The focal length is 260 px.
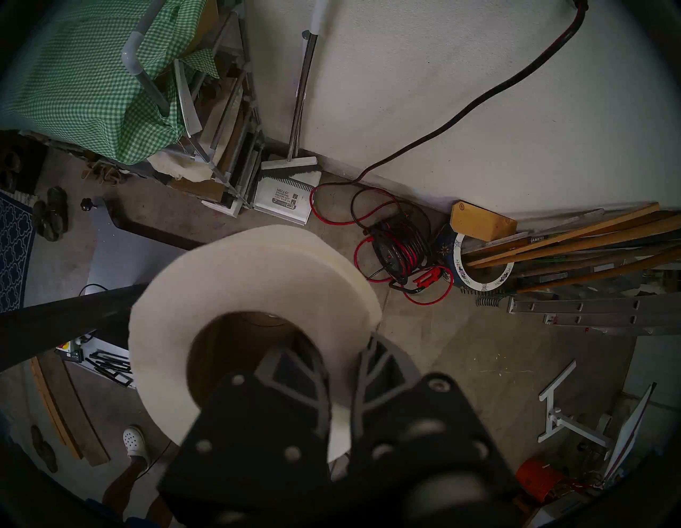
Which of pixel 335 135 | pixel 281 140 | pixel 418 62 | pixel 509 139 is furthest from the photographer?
pixel 281 140

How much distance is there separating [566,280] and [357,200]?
1092 millimetres

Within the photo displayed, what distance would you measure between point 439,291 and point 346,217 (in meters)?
0.67

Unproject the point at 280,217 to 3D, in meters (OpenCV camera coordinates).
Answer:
(-0.276, -0.201, 1.256)

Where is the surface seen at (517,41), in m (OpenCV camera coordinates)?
(0.309, -0.370, 0.345)

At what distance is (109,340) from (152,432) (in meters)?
0.70

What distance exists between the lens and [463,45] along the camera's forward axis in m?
0.41

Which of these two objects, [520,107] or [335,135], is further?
[335,135]

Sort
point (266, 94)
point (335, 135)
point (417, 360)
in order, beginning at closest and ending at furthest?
point (266, 94) → point (335, 135) → point (417, 360)

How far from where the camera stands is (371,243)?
136.2 centimetres

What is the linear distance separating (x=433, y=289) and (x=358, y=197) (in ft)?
2.18

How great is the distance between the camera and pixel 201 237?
1.19m

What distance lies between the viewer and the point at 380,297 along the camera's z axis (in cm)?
137.4

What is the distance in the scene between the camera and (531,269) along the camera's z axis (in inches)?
45.73

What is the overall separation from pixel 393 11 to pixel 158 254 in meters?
1.20

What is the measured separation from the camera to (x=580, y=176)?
65.0 centimetres

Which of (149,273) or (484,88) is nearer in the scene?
(484,88)

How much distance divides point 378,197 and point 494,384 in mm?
1395

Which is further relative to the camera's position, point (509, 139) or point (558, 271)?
point (558, 271)

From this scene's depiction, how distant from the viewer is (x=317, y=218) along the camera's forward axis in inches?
51.30

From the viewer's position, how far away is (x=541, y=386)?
1.62 metres

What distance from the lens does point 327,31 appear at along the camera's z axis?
0.46 metres

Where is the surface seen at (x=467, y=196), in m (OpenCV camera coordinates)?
(0.569, -0.269, 1.089)
